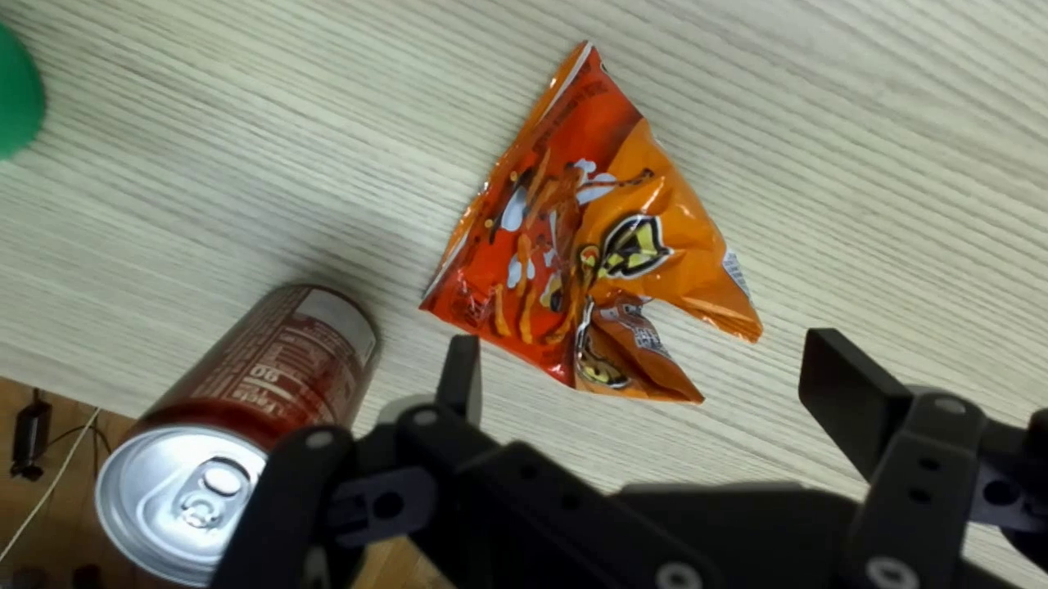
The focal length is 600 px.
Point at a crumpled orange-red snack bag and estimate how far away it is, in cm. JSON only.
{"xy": [533, 271], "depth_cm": 21.0}
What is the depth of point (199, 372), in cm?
17.7
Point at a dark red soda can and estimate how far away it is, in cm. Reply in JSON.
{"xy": [279, 359], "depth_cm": 18.8}
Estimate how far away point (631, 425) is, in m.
0.28
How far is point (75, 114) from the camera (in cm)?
22.3
